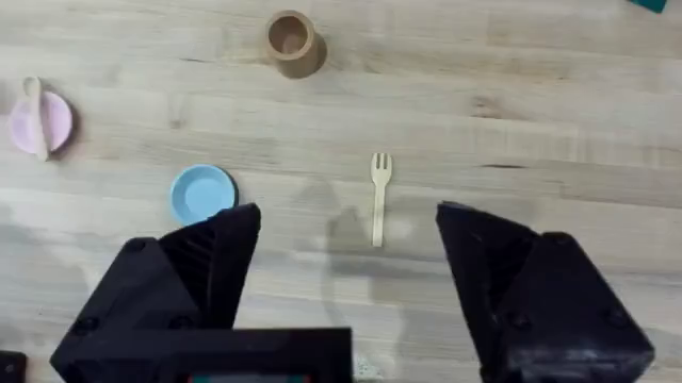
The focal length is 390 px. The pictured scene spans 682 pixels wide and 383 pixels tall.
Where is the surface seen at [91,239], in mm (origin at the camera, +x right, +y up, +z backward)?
(-314, -67, -480)

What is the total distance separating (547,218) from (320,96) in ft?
1.022

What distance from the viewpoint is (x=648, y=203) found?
46.2 cm

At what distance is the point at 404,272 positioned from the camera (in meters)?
0.465

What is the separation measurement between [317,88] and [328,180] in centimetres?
11.6

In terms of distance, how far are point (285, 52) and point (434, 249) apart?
0.298 metres

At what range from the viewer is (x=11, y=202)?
0.487 m

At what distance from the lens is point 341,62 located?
19.20 inches

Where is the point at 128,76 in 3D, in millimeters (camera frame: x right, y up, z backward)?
(-276, 140, -495)

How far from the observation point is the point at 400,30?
488 mm

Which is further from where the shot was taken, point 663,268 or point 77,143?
point 77,143

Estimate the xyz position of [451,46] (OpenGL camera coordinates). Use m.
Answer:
(0.131, 0.174, -0.485)

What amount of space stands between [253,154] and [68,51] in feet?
0.908

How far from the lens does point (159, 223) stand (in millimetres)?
479

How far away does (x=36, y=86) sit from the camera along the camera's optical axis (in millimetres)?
488

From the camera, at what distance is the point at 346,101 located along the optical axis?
0.484 metres

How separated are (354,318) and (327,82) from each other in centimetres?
29.0

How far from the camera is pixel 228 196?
0.470 metres

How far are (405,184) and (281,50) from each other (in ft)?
0.720
